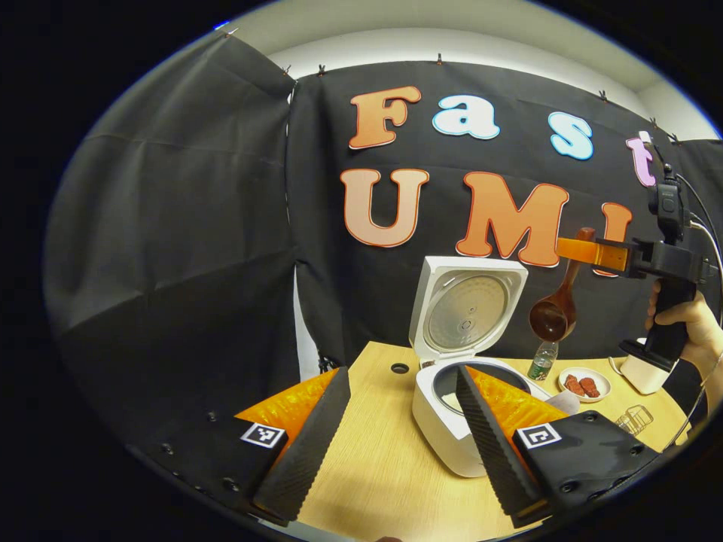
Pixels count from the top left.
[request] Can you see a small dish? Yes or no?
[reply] yes
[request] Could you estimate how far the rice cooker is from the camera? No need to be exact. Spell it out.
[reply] twenty-nine centimetres
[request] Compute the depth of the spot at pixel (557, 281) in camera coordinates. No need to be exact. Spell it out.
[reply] sixty-two centimetres
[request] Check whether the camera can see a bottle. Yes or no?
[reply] yes
